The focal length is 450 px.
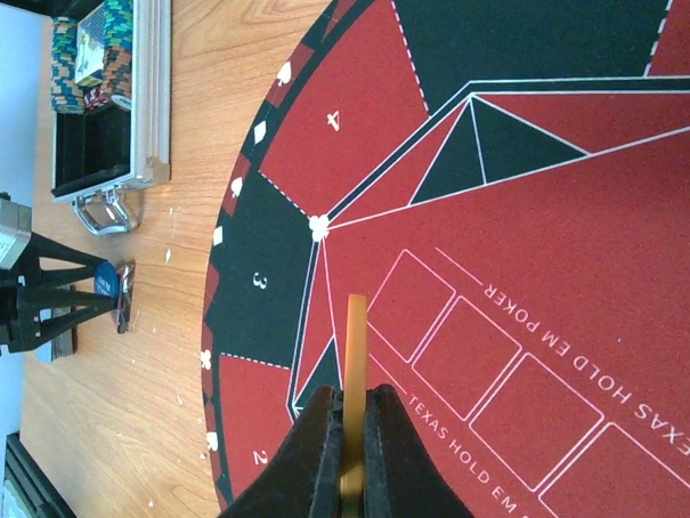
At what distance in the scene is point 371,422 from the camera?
8.2 centimetres

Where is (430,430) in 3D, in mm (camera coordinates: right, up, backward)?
(41, -81, -212)

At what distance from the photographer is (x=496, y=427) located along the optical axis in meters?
0.191

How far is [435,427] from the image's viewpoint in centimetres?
21.0

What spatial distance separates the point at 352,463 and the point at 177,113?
371 mm

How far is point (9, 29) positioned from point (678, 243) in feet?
2.913

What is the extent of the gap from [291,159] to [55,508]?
1.901 ft

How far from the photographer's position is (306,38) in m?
0.272

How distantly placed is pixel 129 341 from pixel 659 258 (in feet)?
1.424

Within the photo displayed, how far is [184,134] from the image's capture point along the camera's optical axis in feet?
1.218

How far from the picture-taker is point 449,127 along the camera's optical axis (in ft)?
0.676

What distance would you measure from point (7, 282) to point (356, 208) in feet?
1.064

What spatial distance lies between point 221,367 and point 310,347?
0.097 metres

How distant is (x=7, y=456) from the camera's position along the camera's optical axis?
28.32 inches

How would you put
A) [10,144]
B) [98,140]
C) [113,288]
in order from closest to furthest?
1. [113,288]
2. [98,140]
3. [10,144]

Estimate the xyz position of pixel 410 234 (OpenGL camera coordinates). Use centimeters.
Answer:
(3.2, 1.2, -22.1)

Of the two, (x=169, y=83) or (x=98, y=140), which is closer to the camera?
(x=169, y=83)

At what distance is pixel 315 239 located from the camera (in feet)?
0.866

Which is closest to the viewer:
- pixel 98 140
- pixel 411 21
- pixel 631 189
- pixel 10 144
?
pixel 631 189

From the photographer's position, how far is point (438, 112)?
0.210 meters

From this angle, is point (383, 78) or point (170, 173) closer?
point (383, 78)

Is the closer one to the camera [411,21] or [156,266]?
[411,21]

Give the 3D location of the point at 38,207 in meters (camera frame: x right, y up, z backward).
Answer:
(-0.447, 0.076, -0.648)
